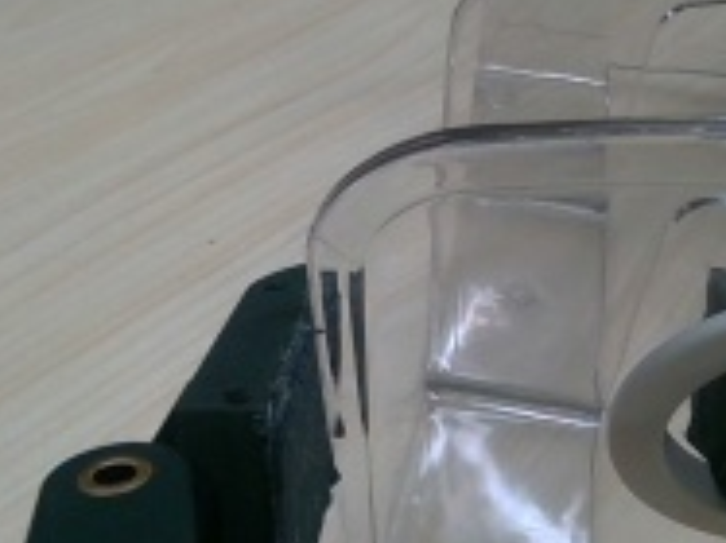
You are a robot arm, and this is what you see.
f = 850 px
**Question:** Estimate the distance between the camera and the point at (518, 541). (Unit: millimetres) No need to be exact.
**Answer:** 194 millimeters

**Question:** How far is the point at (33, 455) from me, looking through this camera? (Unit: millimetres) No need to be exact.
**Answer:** 219 millimeters

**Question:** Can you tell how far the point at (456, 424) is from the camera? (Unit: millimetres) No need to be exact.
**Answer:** 217 millimeters

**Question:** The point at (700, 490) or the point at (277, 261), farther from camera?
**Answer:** the point at (277, 261)

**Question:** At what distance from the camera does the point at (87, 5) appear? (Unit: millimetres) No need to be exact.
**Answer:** 376 millimeters

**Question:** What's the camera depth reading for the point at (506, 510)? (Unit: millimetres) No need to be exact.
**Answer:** 200 millimeters

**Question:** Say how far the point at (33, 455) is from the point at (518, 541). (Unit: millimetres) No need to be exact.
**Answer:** 122 millimeters

